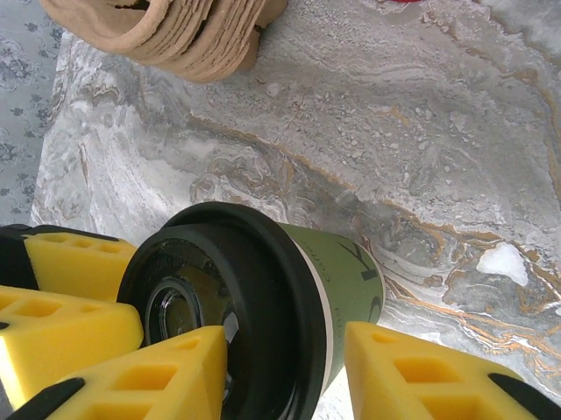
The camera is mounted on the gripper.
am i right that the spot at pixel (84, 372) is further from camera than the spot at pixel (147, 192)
No
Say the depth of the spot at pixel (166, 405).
Roughly 0.056 m from the viewpoint.
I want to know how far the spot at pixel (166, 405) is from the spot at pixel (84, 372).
It comes to 0.023 m.
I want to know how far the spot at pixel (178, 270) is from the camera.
I'd estimate 0.112 m.
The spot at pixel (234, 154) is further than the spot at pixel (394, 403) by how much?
0.208 m.
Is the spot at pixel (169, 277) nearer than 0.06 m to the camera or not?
No
